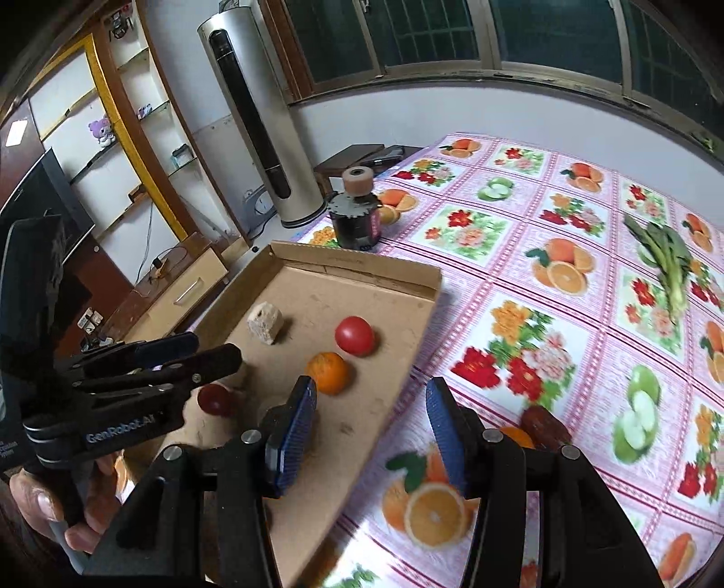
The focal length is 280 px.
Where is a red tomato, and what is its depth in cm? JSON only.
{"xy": [353, 334], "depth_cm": 21.7}
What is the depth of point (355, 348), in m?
0.218
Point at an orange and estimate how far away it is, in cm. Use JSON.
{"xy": [328, 368], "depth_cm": 20.0}
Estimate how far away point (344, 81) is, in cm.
128.5
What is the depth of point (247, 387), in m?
0.231
